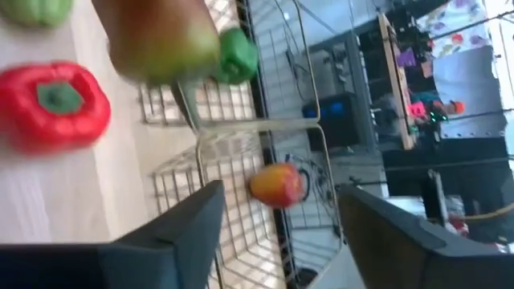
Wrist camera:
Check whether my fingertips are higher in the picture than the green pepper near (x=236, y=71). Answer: No.
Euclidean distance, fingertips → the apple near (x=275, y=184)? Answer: Close to 31.0 cm.
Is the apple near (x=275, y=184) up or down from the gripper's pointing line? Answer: It's down.
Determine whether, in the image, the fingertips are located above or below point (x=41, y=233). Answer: In the image, the fingertips are above point (x=41, y=233).
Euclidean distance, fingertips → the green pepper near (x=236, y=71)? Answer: Close to 32.3 cm.
